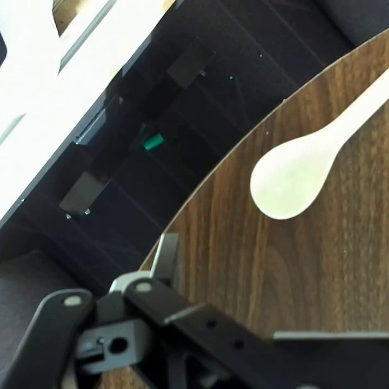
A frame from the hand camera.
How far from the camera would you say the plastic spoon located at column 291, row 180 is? 21.4 cm
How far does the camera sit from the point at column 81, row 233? 134.5 cm
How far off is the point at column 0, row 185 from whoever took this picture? 46.9 cm
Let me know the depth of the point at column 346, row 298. 23.1 cm
